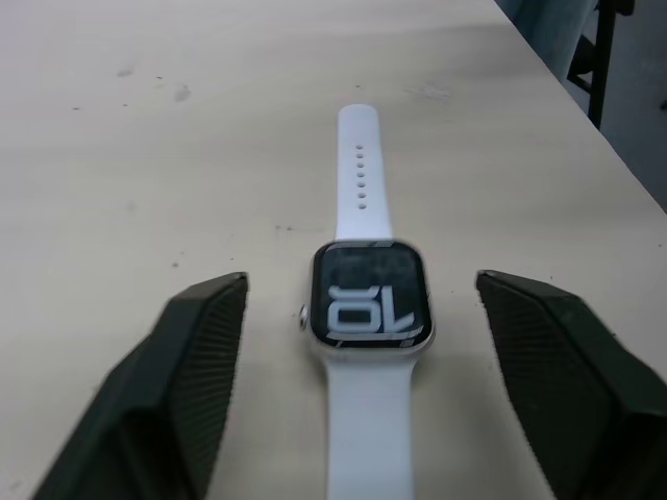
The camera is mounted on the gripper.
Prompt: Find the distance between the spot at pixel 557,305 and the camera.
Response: Approximately 7.1 cm.

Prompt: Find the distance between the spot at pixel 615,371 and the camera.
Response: Approximately 5.9 cm.

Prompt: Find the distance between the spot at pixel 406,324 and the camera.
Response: Approximately 11.3 cm.

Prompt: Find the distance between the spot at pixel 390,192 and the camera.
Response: Approximately 17.6 cm.

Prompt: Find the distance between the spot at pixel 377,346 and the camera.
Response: Approximately 11.0 cm.

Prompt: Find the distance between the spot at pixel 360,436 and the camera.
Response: Approximately 10.7 cm.

